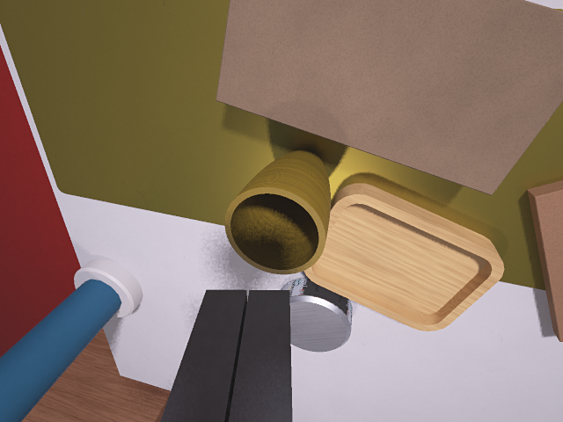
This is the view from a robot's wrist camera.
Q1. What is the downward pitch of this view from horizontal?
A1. 57°

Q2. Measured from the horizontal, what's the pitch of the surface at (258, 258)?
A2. 88°

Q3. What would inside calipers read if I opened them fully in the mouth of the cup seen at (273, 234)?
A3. 5.7 cm

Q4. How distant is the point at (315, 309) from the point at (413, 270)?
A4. 10.3 cm

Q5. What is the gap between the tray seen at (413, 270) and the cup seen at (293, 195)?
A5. 1.1 cm

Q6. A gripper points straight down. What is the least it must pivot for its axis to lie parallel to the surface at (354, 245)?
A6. 90°

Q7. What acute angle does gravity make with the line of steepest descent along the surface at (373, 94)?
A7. 90°

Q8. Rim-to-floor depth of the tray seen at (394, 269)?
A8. 1.3 cm

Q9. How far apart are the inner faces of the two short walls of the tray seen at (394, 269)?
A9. 13.5 cm

